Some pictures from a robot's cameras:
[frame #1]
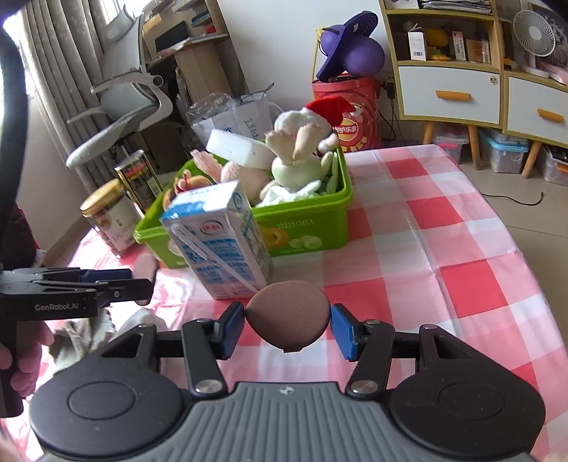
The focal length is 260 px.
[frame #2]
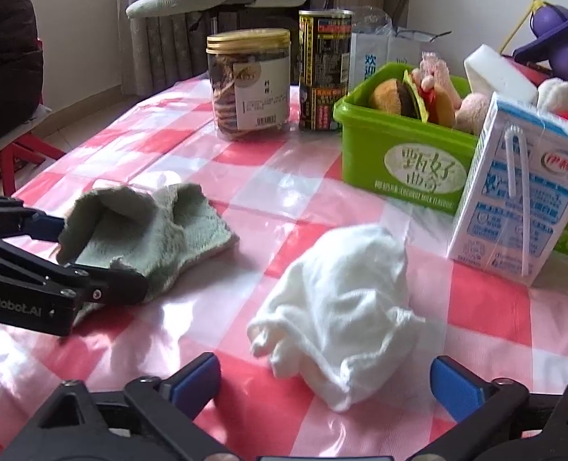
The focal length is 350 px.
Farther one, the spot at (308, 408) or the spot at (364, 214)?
The spot at (364, 214)
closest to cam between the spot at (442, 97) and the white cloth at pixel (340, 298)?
The white cloth at pixel (340, 298)
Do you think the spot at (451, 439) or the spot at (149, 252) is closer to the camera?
The spot at (451, 439)
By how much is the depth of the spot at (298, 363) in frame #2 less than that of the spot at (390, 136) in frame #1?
0.910 m
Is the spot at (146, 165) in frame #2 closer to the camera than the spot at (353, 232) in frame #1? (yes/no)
No
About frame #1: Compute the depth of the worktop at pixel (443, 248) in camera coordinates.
0.226 m
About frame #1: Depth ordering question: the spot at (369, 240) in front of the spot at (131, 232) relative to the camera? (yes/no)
Yes
